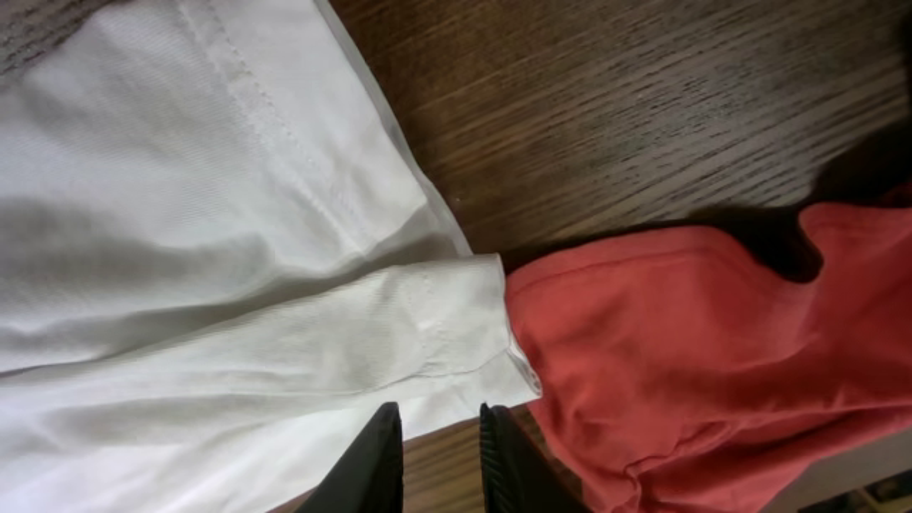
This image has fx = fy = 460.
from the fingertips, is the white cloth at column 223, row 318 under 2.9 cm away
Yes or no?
No.

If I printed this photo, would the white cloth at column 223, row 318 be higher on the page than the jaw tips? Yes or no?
Yes.

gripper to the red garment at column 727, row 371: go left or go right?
Right.

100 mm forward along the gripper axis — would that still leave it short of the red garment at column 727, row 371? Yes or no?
No.

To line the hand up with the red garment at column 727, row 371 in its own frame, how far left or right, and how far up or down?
Right 11.4 cm and down 5.1 cm.

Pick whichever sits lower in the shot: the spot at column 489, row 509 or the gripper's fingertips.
The spot at column 489, row 509.

